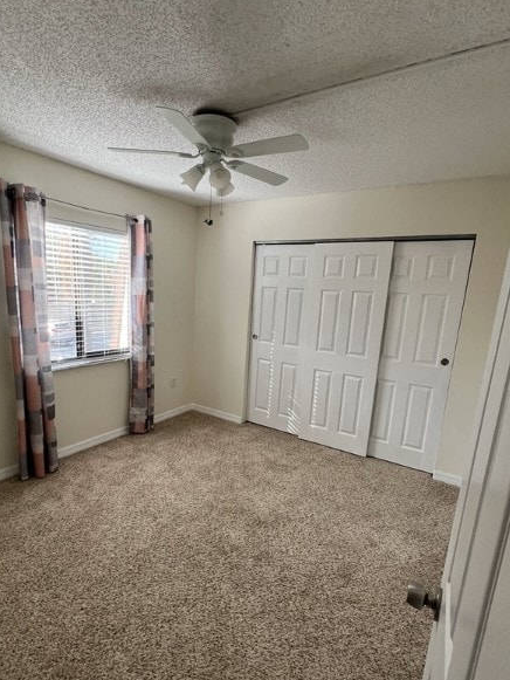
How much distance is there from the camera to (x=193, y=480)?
2.69 m

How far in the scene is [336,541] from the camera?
6.95 feet

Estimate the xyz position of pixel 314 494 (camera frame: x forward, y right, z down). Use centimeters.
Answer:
(261, 43, 116)

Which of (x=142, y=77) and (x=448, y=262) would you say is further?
(x=448, y=262)

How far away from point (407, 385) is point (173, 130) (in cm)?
256

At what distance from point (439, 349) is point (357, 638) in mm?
2171

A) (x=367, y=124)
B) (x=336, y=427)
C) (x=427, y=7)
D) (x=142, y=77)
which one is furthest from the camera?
(x=336, y=427)

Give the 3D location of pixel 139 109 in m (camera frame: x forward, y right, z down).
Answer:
(1.93, -0.59, -1.16)

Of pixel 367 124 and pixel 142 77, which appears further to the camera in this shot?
pixel 367 124

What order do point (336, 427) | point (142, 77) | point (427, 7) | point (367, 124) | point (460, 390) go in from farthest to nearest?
point (336, 427)
point (460, 390)
point (367, 124)
point (142, 77)
point (427, 7)

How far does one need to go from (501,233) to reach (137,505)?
10.5 feet

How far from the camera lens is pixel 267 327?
379 cm

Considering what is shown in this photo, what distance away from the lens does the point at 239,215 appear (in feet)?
12.4

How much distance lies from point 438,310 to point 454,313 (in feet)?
0.38

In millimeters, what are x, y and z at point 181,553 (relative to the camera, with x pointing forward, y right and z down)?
(1917, -414, 1206)

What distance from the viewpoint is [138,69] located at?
5.24 feet

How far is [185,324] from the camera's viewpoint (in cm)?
411

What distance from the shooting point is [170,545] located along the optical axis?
197 cm

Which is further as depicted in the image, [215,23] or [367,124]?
[367,124]

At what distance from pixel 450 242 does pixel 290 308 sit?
1424mm

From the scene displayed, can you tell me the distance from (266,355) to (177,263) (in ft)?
4.45

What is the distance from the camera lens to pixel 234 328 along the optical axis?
394cm

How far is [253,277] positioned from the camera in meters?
3.80
